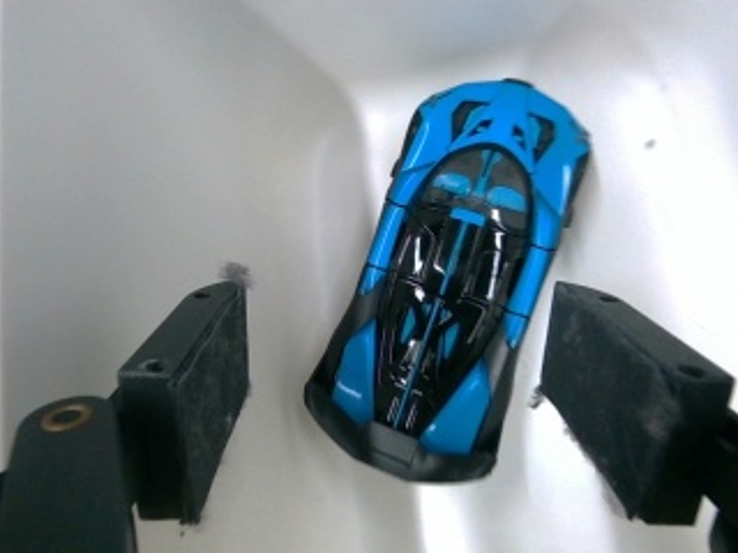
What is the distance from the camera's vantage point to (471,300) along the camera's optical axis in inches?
6.81

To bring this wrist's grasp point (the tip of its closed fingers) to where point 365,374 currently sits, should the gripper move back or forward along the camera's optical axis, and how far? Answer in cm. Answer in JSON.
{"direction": "forward", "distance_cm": 6.3}

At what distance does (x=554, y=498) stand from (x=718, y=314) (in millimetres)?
92

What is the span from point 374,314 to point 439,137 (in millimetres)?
71

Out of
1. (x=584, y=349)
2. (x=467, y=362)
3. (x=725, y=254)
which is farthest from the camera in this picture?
(x=725, y=254)

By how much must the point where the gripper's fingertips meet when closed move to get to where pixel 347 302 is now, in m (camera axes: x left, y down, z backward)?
(0.013, 0.005, -0.102)

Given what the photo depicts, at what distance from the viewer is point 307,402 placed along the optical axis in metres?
0.176

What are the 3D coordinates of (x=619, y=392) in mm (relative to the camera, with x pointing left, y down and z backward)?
(-39, 18, -80)

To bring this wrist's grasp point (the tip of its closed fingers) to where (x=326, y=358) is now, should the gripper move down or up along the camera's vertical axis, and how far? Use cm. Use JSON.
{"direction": "down", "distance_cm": 2.3}

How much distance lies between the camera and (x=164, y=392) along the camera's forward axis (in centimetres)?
6.4

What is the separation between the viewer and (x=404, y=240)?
0.598 ft

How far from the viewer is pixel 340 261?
8.55 inches

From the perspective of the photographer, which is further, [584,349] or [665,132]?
[665,132]

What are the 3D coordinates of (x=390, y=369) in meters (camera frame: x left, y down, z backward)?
(-0.007, 0.032, -0.174)

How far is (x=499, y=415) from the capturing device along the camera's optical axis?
0.565 feet

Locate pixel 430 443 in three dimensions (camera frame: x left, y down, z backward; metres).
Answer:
(-0.020, 0.056, -0.169)

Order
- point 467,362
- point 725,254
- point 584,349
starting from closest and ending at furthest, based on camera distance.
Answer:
point 584,349 → point 467,362 → point 725,254

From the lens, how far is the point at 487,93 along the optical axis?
0.635 ft

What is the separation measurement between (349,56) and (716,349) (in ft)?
0.609

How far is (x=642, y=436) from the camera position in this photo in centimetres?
7.4

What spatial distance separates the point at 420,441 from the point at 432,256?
63 millimetres

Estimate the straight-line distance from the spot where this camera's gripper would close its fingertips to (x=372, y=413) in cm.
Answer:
7.2

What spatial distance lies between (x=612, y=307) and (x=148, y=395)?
0.249 ft

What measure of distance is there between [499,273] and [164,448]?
131 mm

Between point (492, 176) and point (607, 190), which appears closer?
point (492, 176)

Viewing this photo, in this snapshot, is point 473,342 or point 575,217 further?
point 575,217

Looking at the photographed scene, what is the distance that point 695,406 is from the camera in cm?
6.7
